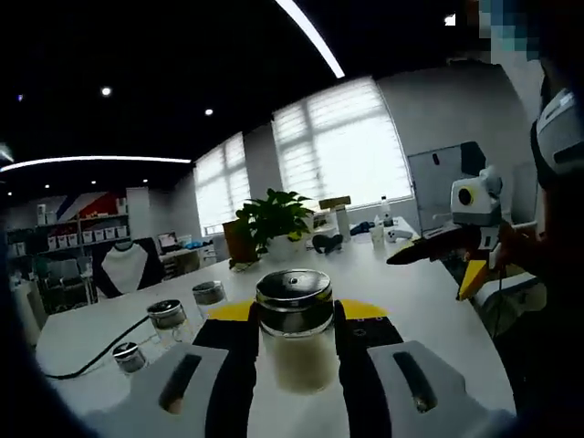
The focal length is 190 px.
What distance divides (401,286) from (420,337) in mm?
195

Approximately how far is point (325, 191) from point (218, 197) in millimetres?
2207

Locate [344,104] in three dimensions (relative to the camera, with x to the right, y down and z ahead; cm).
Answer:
(63.8, -154.4, 226.6)

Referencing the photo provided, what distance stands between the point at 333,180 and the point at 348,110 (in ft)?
3.274

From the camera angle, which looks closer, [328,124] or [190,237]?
[328,124]

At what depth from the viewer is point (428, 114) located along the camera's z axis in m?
1.677

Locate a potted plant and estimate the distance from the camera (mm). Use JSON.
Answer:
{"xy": [272, 219], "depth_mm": 934}

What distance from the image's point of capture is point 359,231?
4.215ft

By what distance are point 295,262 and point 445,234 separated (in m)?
0.723

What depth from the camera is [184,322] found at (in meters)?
0.197

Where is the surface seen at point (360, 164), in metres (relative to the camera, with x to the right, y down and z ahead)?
(0.794, -0.659, 2.281)

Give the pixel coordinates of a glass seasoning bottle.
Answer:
(293, 339)

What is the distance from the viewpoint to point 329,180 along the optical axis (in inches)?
98.53

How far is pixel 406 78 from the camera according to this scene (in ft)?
5.622

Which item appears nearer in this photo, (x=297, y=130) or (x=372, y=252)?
(x=372, y=252)

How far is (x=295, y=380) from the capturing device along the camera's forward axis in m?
0.094

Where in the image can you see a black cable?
[87,367]

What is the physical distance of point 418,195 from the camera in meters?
1.724

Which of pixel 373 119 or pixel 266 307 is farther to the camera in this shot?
pixel 373 119

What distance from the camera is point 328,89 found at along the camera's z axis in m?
2.342
